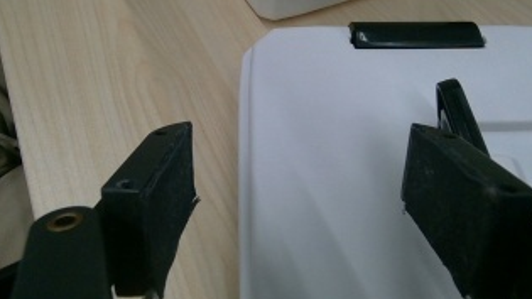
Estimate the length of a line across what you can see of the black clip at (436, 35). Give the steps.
Physical span ≈ 6.7 cm
Opposite edges: (352, 35), (482, 35)
Span in pixels = 482 − 352 = 130 px
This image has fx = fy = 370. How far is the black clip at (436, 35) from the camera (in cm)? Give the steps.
Distance from the camera = focal length × physical span / span in pixels = 370 × 6.7 / 130 = 19.1 cm
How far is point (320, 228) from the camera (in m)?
0.135
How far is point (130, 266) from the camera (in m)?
0.071
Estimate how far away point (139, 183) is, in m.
0.071
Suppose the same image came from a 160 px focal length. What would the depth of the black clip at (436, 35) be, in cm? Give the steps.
Distance from the camera = focal length × physical span / span in pixels = 160 × 6.7 / 130 = 8.2 cm
